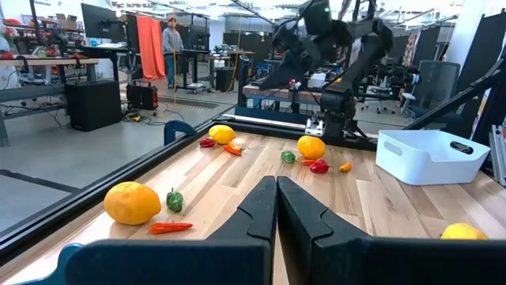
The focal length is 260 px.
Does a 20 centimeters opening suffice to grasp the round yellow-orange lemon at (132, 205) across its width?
Yep.
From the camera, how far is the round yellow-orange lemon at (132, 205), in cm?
Close to 33.9 centimeters.
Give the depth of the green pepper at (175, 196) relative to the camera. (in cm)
Roughly 39.7 centimeters from the viewpoint.
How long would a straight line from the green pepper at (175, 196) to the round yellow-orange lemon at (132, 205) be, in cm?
roughly 7.0 centimeters
